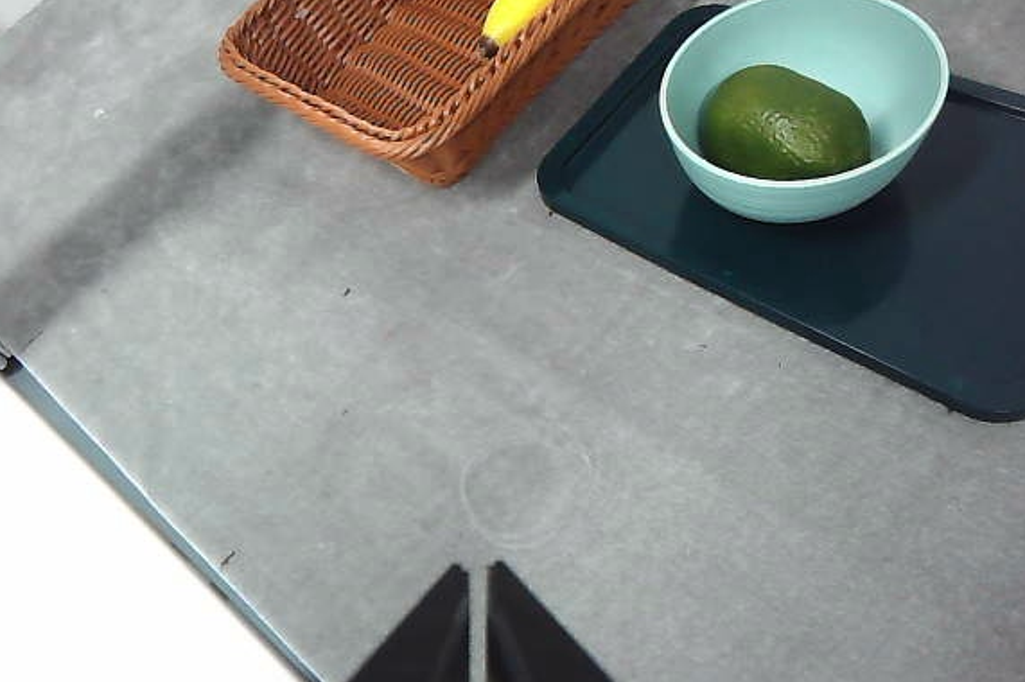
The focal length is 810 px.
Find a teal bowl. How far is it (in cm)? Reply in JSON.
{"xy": [792, 200], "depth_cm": 34.8}
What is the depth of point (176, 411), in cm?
45.6
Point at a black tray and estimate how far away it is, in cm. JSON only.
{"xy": [891, 273], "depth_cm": 37.0}
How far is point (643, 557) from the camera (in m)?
0.343
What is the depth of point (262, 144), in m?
0.550
